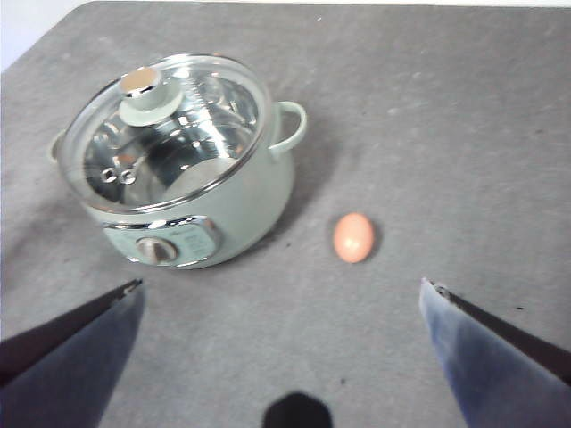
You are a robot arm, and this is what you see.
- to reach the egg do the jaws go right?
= yep
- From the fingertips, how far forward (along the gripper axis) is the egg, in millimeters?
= 277
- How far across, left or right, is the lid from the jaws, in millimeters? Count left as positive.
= 153
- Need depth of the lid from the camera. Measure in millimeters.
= 514
